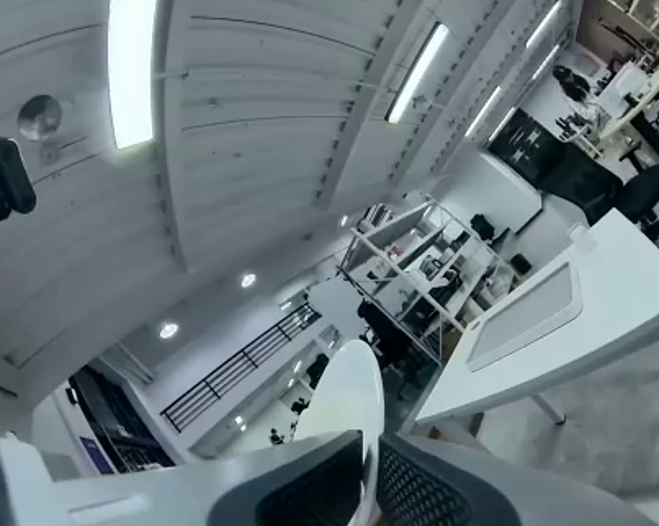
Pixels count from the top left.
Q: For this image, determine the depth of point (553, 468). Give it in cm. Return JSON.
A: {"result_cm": 45.0}
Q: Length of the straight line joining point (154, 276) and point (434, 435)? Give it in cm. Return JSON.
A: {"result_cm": 224.2}
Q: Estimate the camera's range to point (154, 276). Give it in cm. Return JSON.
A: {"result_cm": 169.1}
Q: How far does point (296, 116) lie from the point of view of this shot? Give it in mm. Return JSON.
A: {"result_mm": 1786}
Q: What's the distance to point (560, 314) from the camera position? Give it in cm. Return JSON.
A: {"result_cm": 30.0}
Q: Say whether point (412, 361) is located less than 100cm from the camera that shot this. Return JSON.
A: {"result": false}
